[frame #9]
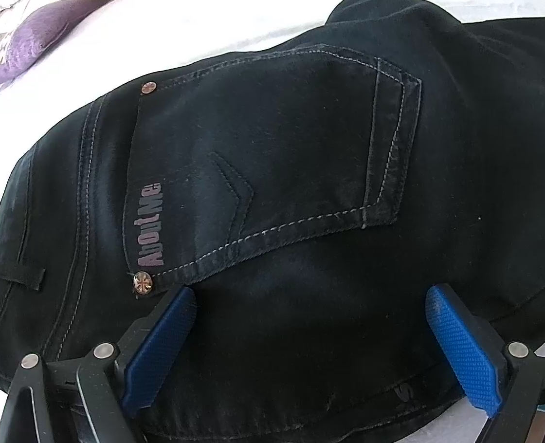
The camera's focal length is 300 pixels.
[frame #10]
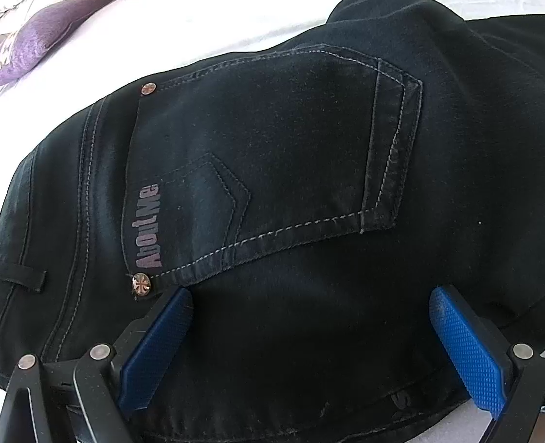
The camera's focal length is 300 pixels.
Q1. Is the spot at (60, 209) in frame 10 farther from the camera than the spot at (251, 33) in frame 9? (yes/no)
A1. No.

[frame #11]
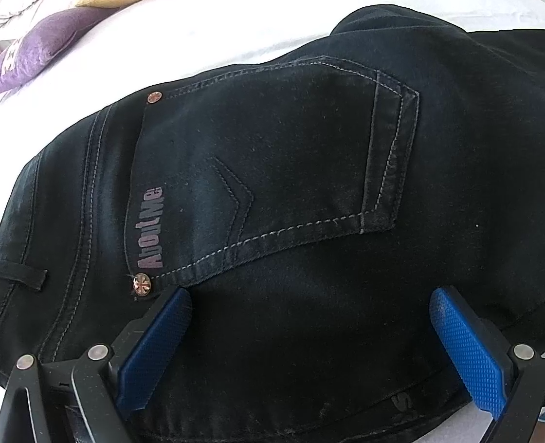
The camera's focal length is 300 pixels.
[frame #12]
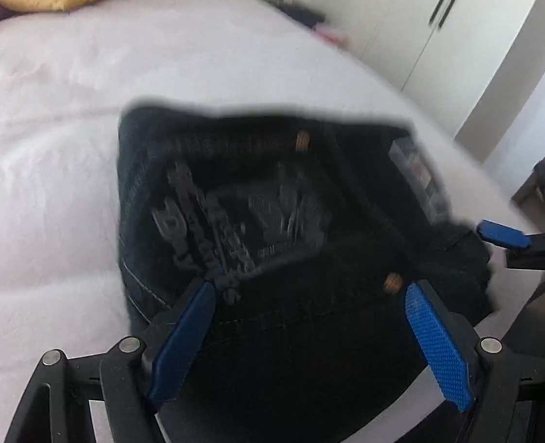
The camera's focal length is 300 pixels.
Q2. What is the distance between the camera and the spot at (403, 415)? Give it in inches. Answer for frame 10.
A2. 3.8 inches.

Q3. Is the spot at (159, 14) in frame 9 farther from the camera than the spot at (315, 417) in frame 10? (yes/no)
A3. Yes.

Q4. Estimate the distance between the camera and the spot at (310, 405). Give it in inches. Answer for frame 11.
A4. 3.9 inches.

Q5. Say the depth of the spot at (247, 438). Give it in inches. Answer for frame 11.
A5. 3.9 inches.

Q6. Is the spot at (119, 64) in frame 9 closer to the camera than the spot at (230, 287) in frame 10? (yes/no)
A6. No.

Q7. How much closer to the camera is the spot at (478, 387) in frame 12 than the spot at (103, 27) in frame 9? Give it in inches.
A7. 17.8 inches.

